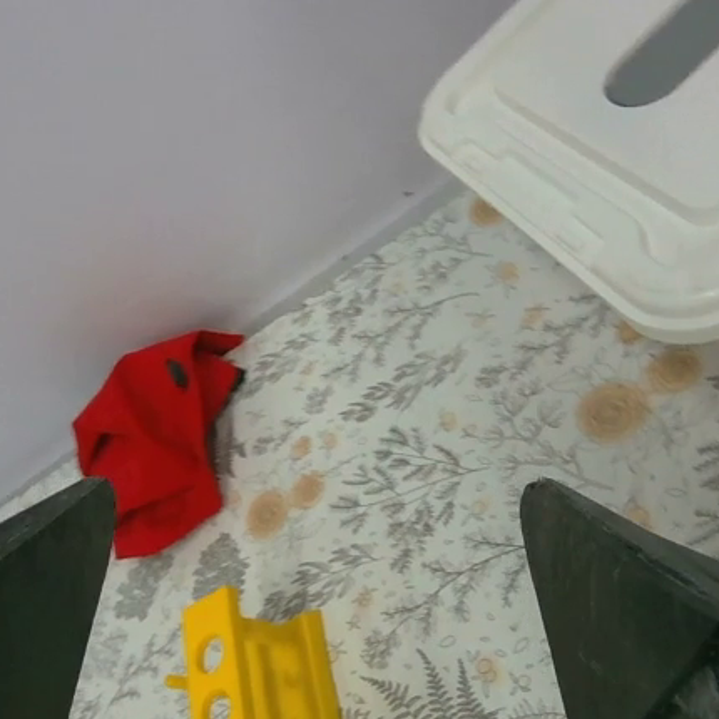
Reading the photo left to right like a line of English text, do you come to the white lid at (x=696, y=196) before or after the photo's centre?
After.
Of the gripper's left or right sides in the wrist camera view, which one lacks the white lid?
Left.
